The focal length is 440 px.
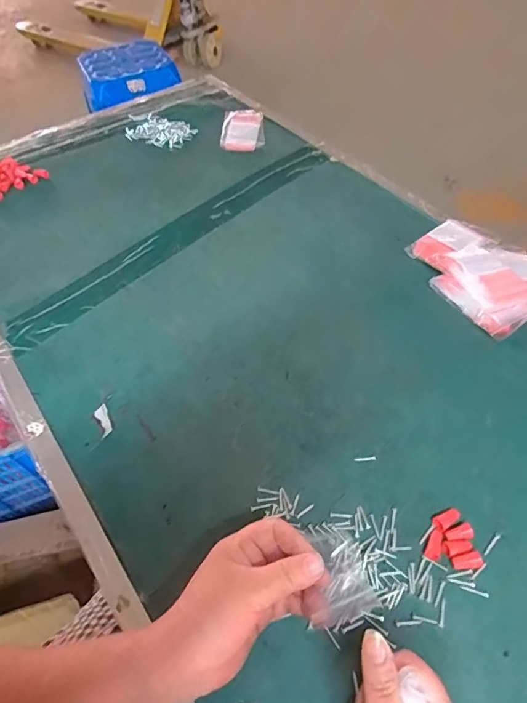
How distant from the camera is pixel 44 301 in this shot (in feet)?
1.84

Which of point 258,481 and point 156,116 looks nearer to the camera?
point 258,481

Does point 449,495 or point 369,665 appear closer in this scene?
point 369,665

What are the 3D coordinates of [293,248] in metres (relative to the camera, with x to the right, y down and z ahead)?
(0.042, -0.142, 0.612)

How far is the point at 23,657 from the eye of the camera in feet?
0.91

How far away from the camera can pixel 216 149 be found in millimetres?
772

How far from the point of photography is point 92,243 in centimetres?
64.7

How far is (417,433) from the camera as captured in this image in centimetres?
43.1

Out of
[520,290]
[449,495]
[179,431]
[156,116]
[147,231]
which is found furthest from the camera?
[156,116]

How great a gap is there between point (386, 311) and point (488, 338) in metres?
0.12

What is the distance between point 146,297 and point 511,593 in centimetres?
47.9

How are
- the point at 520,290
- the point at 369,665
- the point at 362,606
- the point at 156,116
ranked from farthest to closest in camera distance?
the point at 156,116 > the point at 520,290 > the point at 362,606 > the point at 369,665

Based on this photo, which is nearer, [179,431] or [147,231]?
[179,431]

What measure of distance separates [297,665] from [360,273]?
0.43 m

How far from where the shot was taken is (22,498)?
1078 millimetres

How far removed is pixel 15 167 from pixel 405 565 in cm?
81.1

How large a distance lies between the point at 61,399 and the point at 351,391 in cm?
30.7

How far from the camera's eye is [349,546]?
0.37 metres

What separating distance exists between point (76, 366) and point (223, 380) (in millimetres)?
167

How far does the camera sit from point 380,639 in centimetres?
26.3

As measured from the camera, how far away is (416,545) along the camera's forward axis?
36.8 centimetres

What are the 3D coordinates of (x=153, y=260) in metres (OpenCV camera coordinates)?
(-0.151, -0.125, 0.608)

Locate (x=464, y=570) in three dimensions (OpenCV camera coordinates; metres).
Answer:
(0.161, 0.175, 0.355)
